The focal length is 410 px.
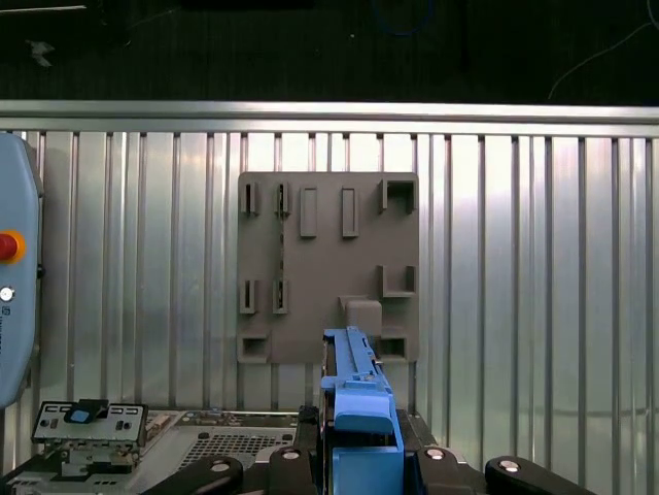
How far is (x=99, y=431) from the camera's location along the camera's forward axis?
1.095 feet

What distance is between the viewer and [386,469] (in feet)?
0.37

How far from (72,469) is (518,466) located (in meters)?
0.37

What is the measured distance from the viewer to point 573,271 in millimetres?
474

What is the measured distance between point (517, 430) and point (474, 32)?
1.24 m

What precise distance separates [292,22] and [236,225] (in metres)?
1.07

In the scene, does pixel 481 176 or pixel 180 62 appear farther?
pixel 180 62

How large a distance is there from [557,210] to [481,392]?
0.23 m

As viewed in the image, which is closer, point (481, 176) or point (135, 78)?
point (481, 176)

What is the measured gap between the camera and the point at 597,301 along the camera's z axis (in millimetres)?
474

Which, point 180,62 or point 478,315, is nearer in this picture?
point 478,315

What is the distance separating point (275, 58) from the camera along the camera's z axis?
128.5 cm

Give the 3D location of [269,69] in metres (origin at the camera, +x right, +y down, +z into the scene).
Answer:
(-0.192, -0.580, 1.286)

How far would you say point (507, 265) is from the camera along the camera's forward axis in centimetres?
47.4

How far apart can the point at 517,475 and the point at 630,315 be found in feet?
1.60

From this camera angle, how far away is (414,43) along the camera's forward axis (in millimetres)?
1282

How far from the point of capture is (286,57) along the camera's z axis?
1285mm

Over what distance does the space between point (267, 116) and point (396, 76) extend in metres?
0.94

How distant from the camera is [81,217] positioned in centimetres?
46.9

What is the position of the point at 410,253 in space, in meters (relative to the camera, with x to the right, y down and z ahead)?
(0.091, 0.001, 0.463)

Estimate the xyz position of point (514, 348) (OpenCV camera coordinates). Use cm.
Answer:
(21.5, 11.1, 47.3)
